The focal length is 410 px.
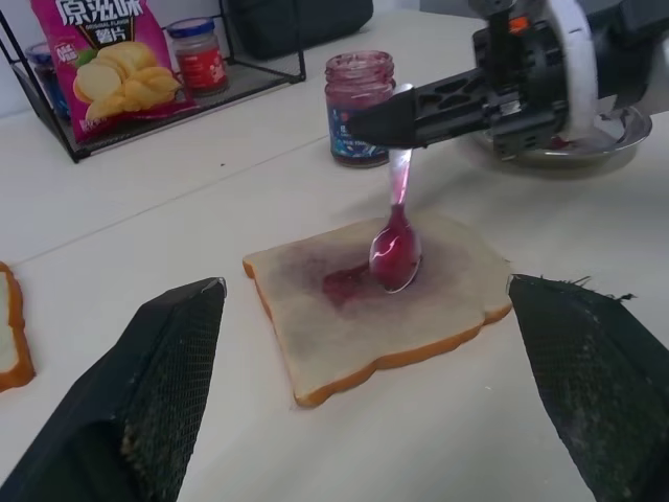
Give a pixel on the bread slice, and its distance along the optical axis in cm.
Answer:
(382, 307), 20.8 cm

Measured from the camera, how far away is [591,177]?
301 millimetres

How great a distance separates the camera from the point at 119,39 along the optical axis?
0.395m

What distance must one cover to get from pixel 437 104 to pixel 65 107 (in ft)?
1.451

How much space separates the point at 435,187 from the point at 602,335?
0.252 metres

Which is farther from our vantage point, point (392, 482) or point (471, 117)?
point (471, 117)

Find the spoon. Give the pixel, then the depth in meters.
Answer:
(396, 244), 0.204 meters

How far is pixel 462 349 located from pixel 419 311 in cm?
2.7

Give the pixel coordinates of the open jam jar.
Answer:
[358,108]

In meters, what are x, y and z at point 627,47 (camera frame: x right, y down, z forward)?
(0.130, -0.093, 0.182)

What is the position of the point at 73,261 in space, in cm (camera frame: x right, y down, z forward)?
(-17.8, 0.4, 28.3)

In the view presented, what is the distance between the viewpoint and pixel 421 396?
18.1 cm

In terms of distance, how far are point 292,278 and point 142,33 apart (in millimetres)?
337

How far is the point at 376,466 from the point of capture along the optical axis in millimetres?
159

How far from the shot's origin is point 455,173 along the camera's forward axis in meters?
0.324

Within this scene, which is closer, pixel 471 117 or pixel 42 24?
pixel 471 117

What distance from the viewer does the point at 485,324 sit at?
207 mm

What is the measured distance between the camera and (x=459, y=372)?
0.188 metres

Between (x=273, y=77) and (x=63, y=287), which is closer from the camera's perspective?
(x=63, y=287)

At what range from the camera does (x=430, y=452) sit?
0.528ft
